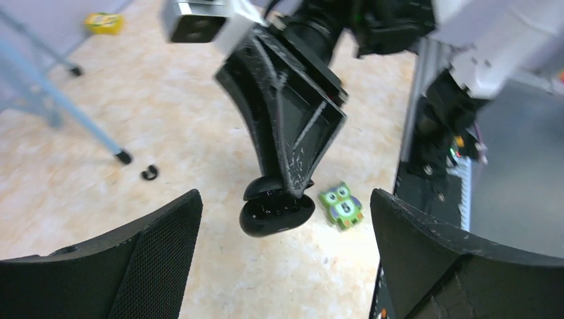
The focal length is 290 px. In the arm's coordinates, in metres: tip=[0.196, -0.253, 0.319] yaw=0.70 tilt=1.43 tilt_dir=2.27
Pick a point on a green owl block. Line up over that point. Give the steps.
Green owl block: pixel (343, 206)
Going straight down, the gripper lands at: (275, 288)
Offset right in the image ≈ 0.105 m
Offset up in the image ≈ 0.120 m
Image right, in the arm's axes = (cos(yaw), sin(yaw)) = (cos(0.70), sin(0.70)) = (0.765, 0.644)
Image up, in the arm's axes = (-sin(yaw), cos(yaw)) = (-0.644, 0.765)
Move = offset right × image right + offset up × image up = 0.105 × (0.765, 0.644) + 0.120 × (-0.644, 0.765) = (0.003, 0.159) m
Goal = tip + move = (0.196, -0.253) + (0.003, 0.159) = (0.199, -0.094) m
Distance to move = √(0.003² + 0.159²) = 0.159 m
Lined up before moving (within 0.02 m)? 0.159 ≥ 0.02, so no
